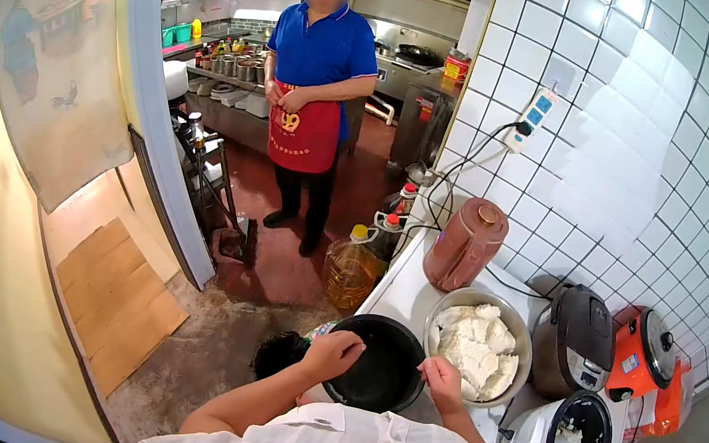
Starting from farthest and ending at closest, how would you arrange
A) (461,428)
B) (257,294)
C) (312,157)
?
(257,294) → (312,157) → (461,428)

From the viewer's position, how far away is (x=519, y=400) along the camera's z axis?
0.532 meters

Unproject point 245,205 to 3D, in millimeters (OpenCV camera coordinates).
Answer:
(-759, -112, 1903)

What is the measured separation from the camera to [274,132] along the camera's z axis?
1258 millimetres

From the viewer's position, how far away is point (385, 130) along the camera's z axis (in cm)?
268.9

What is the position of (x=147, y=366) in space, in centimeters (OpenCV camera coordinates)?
(-113.3, 77.9, 110.5)

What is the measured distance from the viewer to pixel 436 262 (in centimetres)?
71.6

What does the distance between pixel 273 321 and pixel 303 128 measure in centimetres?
95.4

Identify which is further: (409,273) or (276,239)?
(276,239)

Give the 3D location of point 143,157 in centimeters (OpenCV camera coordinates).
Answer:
(-82.7, -25.5, 88.1)

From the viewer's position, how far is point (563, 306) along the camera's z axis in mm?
563

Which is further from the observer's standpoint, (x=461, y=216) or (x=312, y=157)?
(x=312, y=157)

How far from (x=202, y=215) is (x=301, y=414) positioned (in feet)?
4.689

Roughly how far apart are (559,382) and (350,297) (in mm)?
1089

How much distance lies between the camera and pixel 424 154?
2.036m

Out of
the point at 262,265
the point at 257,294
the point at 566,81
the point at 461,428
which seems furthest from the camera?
the point at 262,265

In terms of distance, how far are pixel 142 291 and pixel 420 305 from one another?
1.714m

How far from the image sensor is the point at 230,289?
1.444 meters

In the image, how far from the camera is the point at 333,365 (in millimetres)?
428

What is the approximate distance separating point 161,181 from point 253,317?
820mm

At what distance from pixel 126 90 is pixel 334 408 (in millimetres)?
1164

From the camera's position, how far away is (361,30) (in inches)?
38.54

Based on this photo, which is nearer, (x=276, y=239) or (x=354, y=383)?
(x=354, y=383)
